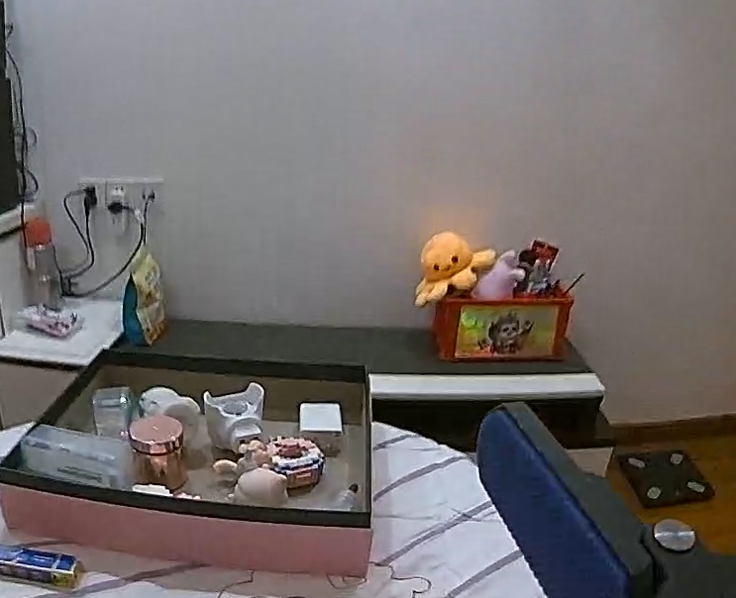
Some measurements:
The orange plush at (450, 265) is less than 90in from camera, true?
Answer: yes
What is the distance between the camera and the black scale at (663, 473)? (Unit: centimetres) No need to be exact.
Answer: 161cm
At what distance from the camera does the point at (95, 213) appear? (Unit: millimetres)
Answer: 1487mm
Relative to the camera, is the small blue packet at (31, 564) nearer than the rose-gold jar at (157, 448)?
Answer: yes
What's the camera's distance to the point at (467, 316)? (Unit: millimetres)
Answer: 1408mm
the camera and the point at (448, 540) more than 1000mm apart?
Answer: no
